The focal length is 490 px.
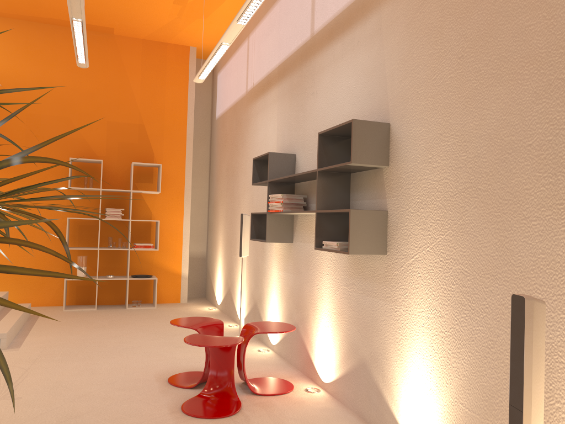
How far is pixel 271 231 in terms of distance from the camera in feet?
14.0

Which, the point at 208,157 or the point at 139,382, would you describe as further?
the point at 208,157

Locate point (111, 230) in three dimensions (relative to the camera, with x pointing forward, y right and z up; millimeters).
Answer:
(6945, -2432, -262)

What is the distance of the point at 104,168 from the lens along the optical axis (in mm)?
6923

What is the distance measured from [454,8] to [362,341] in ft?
6.58

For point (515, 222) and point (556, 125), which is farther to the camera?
point (515, 222)

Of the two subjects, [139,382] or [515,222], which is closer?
[515,222]

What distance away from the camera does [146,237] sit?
7116 mm

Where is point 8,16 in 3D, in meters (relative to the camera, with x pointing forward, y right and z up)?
(6.49, -3.63, 2.59)

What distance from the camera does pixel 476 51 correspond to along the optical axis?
2274 millimetres

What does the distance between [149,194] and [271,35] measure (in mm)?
3138

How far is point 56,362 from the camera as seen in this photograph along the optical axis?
4109 mm

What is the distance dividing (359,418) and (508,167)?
1.89m

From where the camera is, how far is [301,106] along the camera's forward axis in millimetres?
4270

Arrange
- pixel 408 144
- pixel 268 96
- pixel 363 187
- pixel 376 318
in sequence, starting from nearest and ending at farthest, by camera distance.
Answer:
pixel 408 144, pixel 376 318, pixel 363 187, pixel 268 96

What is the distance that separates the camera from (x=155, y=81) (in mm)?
7186

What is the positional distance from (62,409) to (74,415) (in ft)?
0.48

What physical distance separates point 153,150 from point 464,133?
5.59 m

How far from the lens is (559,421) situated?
1795 mm

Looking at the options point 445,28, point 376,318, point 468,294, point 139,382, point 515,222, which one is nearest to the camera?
point 515,222

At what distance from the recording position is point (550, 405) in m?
1.83

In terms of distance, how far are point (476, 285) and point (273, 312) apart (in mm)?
2773

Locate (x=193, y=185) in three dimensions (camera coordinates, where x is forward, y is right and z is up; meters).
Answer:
(7.86, -1.42, 0.42)
